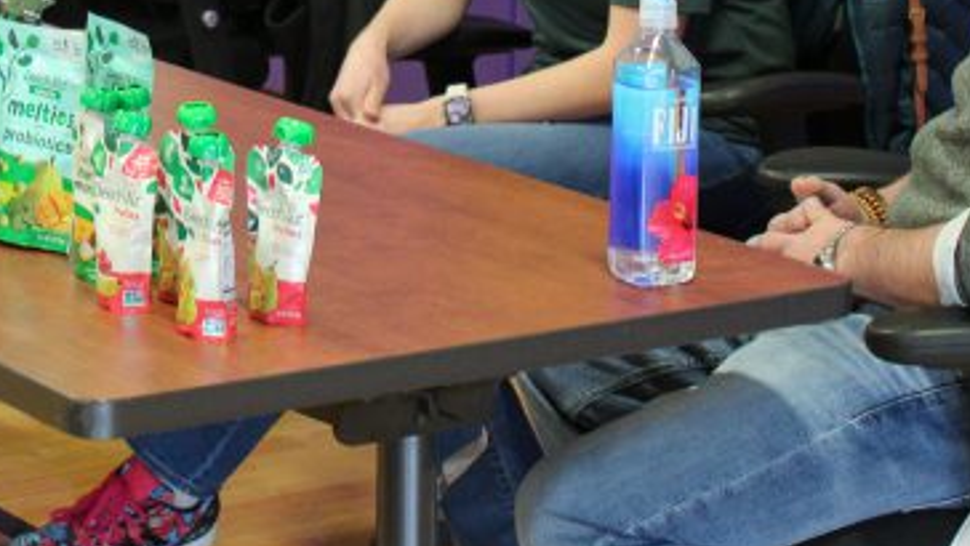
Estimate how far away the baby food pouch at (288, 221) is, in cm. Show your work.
Edges: (284, 115), (283, 327)
Actual size ≈ 16.4 cm
Size in the image = √((284 - 283)² + (327 - 115)²) = 212 px
Focal length ≈ 3140 px
Depth = focal length · actual size / size in the image = 3140 · 16.4 / 212 = 242.9 cm
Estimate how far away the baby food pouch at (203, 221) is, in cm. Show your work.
Edges: (215, 127), (204, 341)
Actual size ≈ 16.4 cm
Size in the image = √((215 - 204)² + (341 - 127)²) = 214 px
Depth = focal length · actual size / size in the image = 3140 · 16.4 / 214 = 240.6 cm
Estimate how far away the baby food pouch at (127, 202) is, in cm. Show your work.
Edges: (133, 93), (120, 315)
Actual size ≈ 17.6 cm
Size in the image = √((133 - 120)² + (315 - 93)²) = 222 px
Depth = focal length · actual size / size in the image = 3140 · 17.6 / 222 = 248.9 cm
